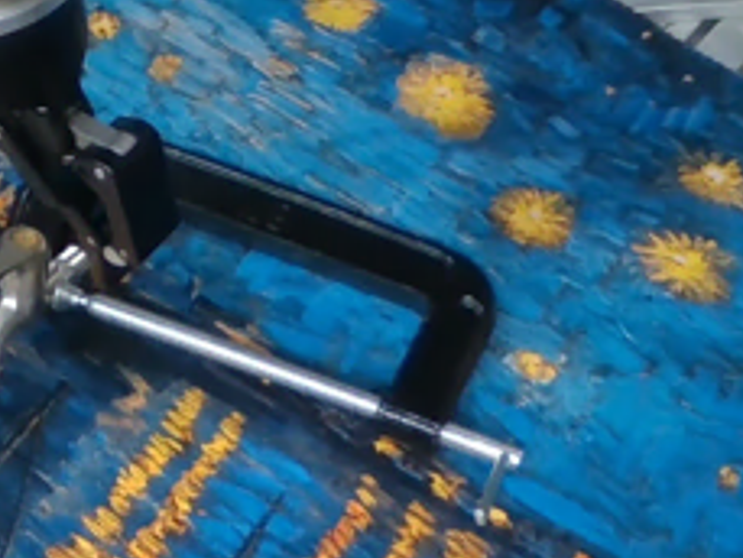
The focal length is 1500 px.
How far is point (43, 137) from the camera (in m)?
0.55
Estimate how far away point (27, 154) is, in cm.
56.2
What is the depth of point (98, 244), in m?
0.59
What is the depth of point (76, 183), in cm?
57.5
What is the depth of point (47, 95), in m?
0.53
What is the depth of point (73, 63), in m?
0.53
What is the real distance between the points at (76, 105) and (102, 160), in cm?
2.9
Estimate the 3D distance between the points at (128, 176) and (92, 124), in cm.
2.4
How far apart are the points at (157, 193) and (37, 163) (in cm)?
4.7
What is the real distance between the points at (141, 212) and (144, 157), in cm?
2.4
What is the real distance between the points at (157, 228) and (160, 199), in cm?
1.7
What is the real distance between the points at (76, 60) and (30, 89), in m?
0.02
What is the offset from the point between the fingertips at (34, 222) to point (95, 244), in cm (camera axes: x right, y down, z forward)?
3.5, 1.4, -5.8
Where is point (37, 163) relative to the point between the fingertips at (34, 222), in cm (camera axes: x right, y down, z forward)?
1.6, -1.4, -8.1
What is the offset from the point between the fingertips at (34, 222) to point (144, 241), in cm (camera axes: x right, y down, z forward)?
5.5, 1.4, -6.8
